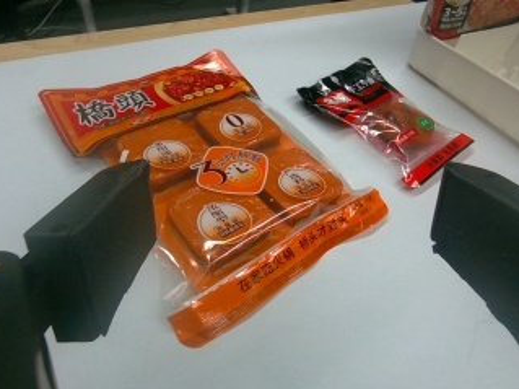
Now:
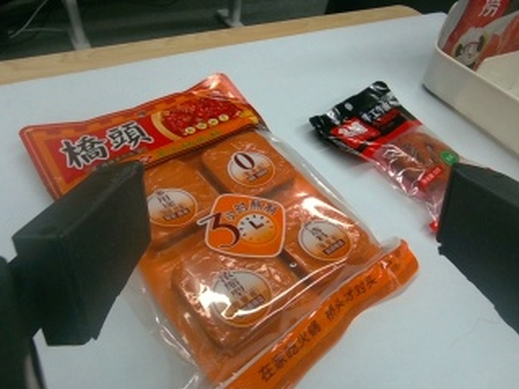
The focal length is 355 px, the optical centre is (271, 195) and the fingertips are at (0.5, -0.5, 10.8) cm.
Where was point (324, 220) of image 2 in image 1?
[303, 169]
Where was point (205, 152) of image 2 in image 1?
[200, 113]
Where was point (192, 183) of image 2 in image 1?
[188, 137]
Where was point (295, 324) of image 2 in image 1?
[270, 249]
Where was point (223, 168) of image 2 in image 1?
[216, 125]
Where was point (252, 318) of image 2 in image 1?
[233, 239]
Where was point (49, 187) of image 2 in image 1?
[64, 139]
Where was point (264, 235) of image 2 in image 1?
[248, 178]
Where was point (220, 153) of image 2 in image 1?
[213, 114]
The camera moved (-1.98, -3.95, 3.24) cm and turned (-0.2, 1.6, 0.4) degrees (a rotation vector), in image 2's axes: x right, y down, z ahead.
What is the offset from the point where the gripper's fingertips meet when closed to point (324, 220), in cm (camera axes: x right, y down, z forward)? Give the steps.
In image 1: (303, 169)
Lens distortion: small
With the camera's turn undone = (303, 169) rotated by (0.2, -1.6, -0.4) degrees = (293, 168)
Parallax in y = 168 − 220 = -52 px
Pixels from centre = 168 − 195 = -27 px
Depth = (focal length × move down − pixels from centre × move ahead) ÷ parallax = (355 × (-3.95) − (-27) × 3.24) ÷ (-52) = (-1402.25 − (-87.48)) ÷ (-52) = -1314.77 ÷ (-52) = 25.3 cm
Right of the camera = (x − centre x) × depth ÷ focal length = (324 − 271) × 25.3 ÷ 355 = 3.8 cm
Down from the camera = (y − centre y) × depth ÷ focal length = (220 − 195) × 25.3 ÷ 355 = 1.8 cm
From the fingertips = (right, down, depth) − fingertips = (3.8, 1.8, 25.3) − (0.5, -0.5, 10.8) = (3.3, 2.3, 14.5) cm
Between the fingers? no
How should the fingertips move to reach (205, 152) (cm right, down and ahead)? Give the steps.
In image 1: (200, 113)
Lens distortion: small
With the camera's turn undone = (200, 113) rotated by (0.2, -1.6, -0.4) degrees = (189, 112)
Parallax in y = 112 − 152 = -40 px
Pixels from centre = 112 − 195 = -83 px
Depth = (focal length × move down − pixels from centre × move ahead) ÷ parallax = (355 × (-3.95) − (-83) × 3.24) ÷ (-40) = (-1402.25 − (-268.92)) ÷ (-40) = -1133.33 ÷ (-40) = 28.3 cm
Right of the camera = (x − centre x) × depth ÷ focal length = (205 − 271) × 28.3 ÷ 355 = -5.3 cm
Down from the camera = (y − centre y) × depth ÷ focal length = (152 − 195) × 28.3 ÷ 355 = -3.4 cm
From the fingertips = (right, down, depth) − fingertips = (-5.3, -3.4, 28.3) − (0.5, -0.5, 10.8) = (-5.8, -2.9, 17.5) cm
Between the fingers? no
